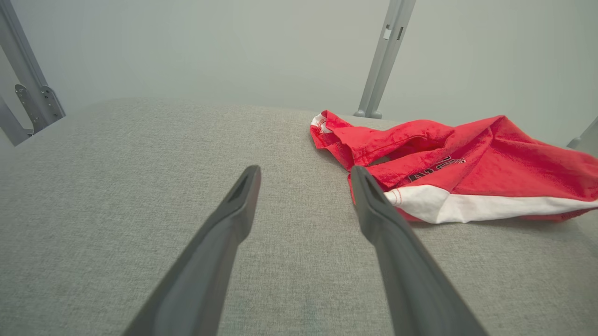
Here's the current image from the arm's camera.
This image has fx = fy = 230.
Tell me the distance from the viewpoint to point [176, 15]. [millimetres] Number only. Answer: 556
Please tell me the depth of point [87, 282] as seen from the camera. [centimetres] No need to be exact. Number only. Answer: 14
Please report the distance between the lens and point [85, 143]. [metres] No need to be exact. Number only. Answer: 0.25
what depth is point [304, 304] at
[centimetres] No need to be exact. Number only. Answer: 15
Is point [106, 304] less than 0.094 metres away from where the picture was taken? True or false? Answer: False
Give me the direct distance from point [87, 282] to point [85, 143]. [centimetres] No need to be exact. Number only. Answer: 18
